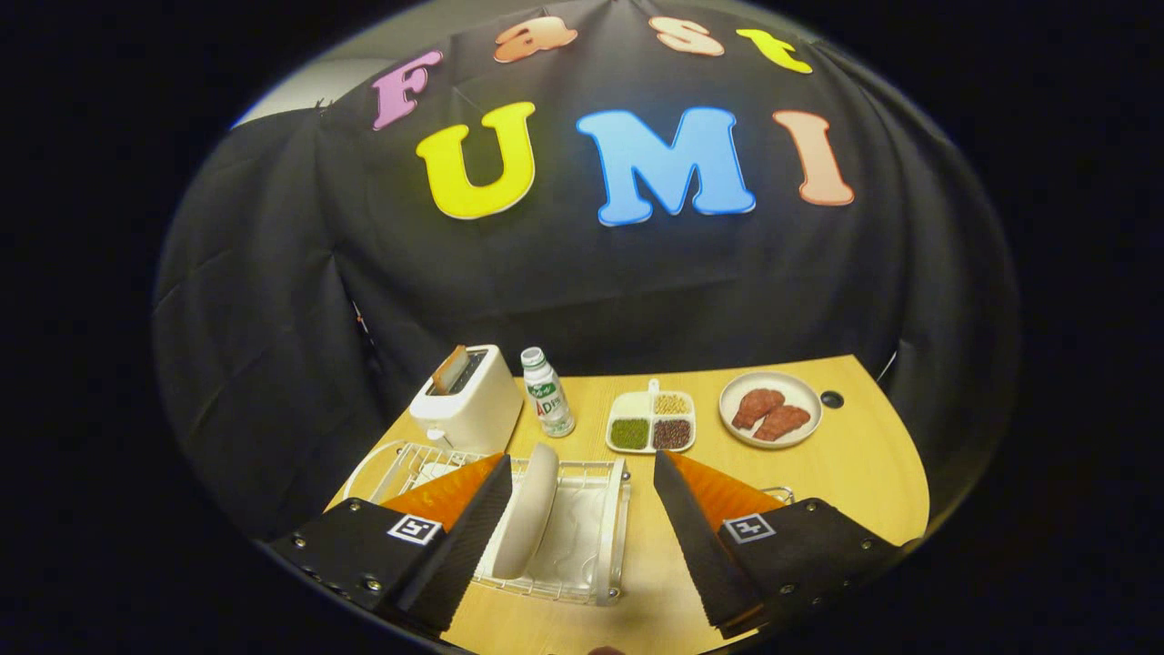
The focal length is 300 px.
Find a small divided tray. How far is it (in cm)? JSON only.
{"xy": [652, 415], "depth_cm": 51.9}
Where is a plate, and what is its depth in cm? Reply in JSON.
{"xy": [789, 385], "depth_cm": 49.5}
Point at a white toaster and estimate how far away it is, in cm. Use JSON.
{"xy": [466, 417], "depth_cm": 41.0}
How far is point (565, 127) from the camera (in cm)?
46.4
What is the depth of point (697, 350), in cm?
69.8
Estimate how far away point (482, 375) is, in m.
0.48
